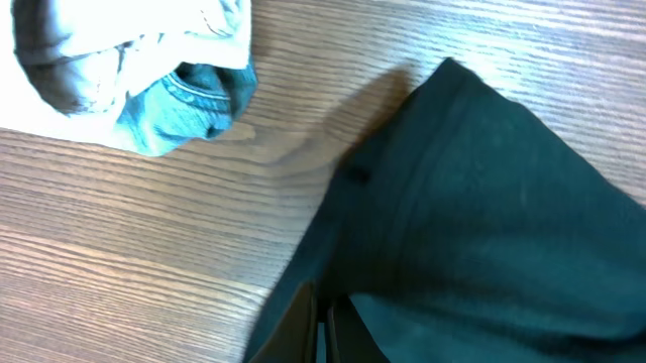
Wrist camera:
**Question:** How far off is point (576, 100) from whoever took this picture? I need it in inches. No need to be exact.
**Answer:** Around 8 inches.

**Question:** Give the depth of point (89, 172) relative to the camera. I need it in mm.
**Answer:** 246 millimetres or so.

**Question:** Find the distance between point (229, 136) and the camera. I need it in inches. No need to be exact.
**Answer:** Somewhere near 9 inches.

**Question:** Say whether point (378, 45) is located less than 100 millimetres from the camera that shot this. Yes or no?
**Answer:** no

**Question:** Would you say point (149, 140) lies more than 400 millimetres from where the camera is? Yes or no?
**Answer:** no

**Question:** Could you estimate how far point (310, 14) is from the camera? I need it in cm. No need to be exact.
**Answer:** Estimated at 20 centimetres.

